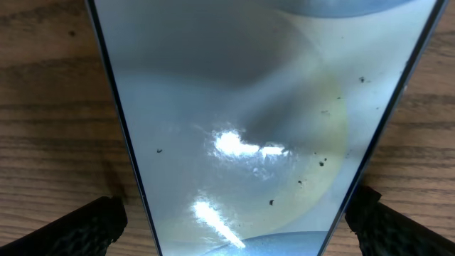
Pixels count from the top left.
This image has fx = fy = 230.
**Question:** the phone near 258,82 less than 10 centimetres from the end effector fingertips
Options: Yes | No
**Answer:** Yes

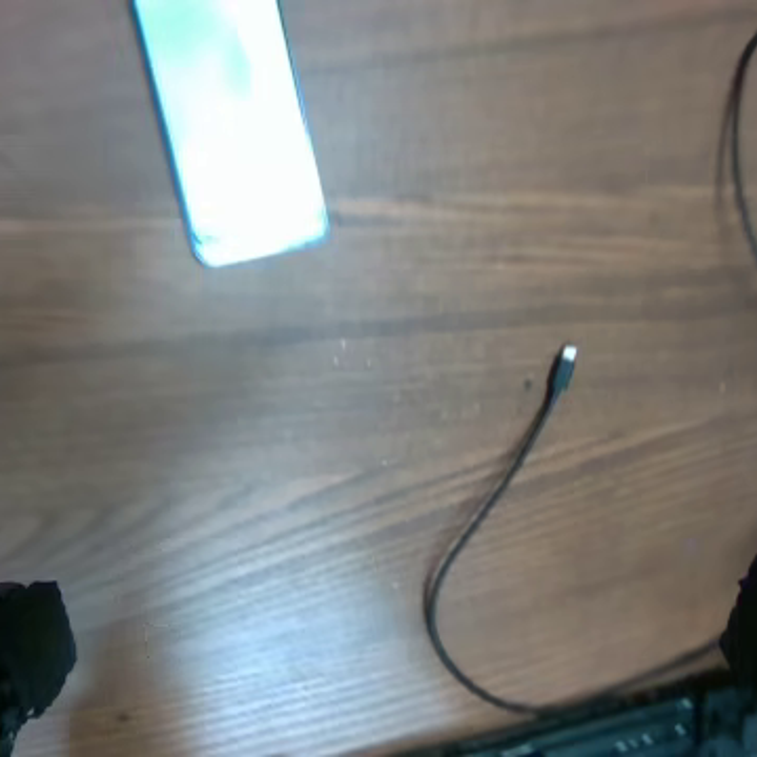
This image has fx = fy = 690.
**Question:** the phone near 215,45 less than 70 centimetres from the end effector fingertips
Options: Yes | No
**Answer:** Yes

